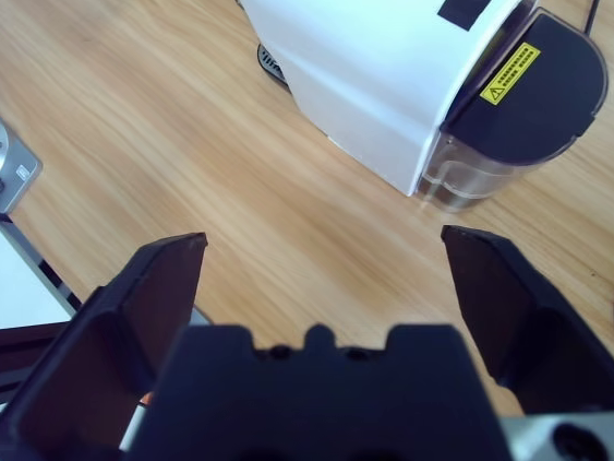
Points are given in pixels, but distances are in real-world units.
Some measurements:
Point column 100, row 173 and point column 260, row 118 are 242 mm apart.
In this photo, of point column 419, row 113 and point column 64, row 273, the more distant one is point column 64, row 273.
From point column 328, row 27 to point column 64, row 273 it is 468 mm.
